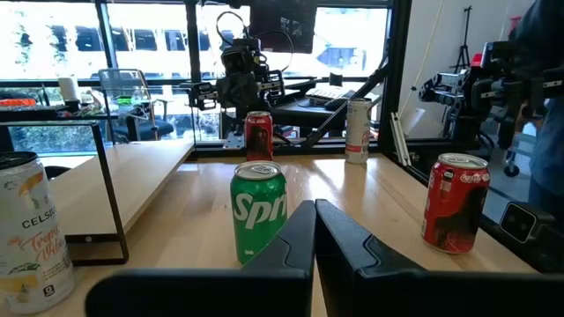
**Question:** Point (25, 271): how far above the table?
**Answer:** roughly 5.6 centimeters

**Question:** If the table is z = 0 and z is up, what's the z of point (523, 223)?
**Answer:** roughly 3.6 centimeters

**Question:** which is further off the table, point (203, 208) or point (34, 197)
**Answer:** point (34, 197)

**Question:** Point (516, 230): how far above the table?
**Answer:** roughly 2.3 centimeters

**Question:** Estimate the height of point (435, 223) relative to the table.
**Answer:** roughly 3.8 centimeters

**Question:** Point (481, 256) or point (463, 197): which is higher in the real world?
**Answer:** point (463, 197)

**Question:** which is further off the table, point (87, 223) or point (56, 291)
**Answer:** point (87, 223)

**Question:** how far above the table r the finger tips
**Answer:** roughly 18.3 centimeters

